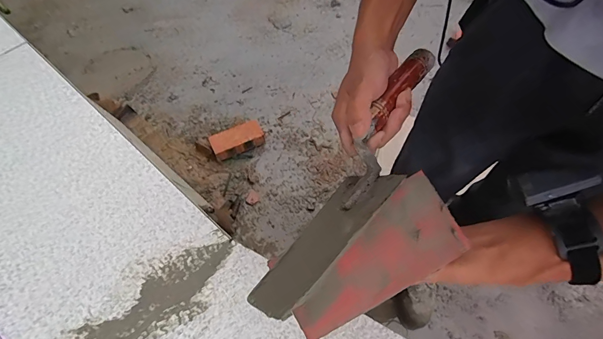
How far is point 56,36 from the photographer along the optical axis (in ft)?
5.07

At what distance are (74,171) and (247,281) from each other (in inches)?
13.48

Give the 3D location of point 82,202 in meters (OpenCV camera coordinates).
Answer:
(-0.338, 0.052, 0.537)

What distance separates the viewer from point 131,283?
1.565ft

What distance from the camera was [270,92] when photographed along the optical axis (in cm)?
148.3

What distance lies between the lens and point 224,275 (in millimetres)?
485

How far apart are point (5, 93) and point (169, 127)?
0.74 m

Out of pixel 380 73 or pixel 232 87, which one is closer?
pixel 380 73

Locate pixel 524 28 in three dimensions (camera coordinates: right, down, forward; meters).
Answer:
(0.276, -0.175, 0.431)

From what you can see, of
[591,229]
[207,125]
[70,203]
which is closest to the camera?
[591,229]

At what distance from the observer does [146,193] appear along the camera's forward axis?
54.7 cm

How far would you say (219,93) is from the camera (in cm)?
146.8

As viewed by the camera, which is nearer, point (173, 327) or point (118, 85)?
point (173, 327)

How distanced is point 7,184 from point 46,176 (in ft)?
0.19

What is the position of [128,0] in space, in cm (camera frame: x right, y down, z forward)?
(-82.1, -80.5, 165.1)

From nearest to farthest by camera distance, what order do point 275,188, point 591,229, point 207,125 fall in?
point 591,229
point 275,188
point 207,125

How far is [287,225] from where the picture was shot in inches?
46.50

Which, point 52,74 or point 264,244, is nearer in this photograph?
point 52,74

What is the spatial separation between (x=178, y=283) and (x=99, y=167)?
0.809ft

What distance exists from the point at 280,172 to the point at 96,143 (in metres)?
0.76

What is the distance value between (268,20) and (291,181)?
85.6 cm

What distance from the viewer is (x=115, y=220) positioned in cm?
52.4

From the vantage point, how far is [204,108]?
4.704 feet
